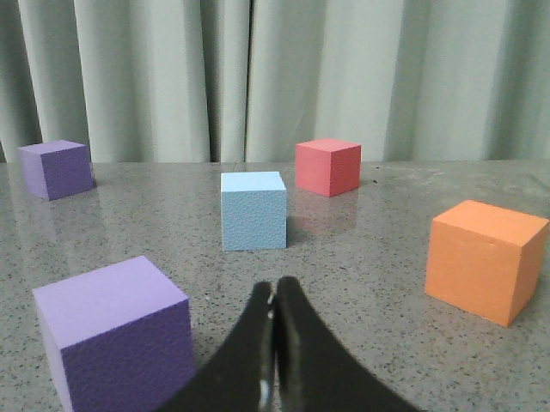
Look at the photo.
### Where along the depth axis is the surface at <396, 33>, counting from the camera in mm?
638

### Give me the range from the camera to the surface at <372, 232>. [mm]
435

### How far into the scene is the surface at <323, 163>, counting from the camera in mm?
527

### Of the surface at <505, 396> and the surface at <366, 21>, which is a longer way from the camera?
surface at <366, 21>

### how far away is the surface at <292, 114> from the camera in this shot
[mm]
709

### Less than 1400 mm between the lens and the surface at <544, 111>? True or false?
True

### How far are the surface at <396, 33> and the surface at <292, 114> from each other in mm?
199

